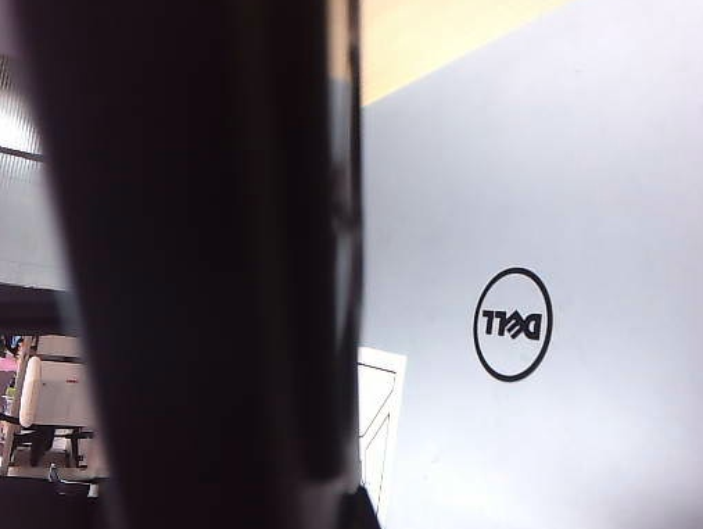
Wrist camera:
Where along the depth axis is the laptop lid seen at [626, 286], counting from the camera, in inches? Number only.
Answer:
7.0
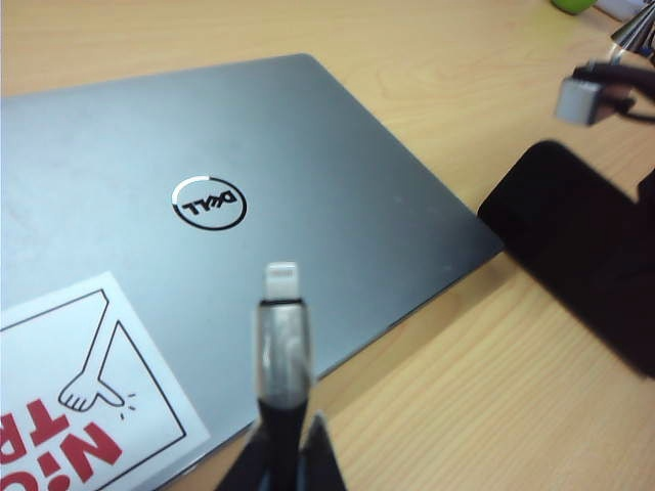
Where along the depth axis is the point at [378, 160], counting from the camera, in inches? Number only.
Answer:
13.1
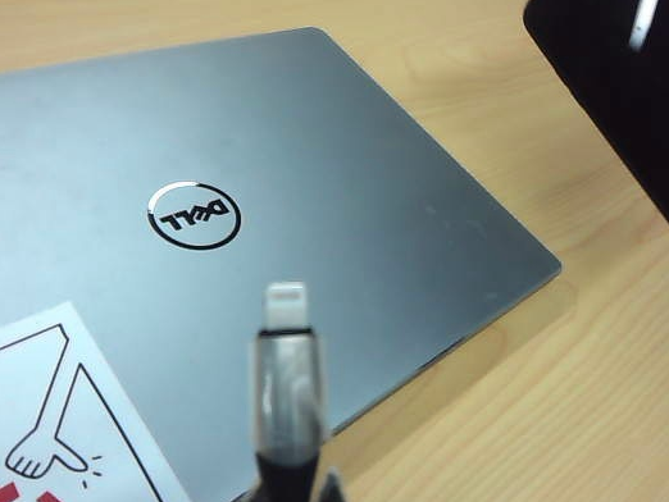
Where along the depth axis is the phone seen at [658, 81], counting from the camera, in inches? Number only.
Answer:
10.9
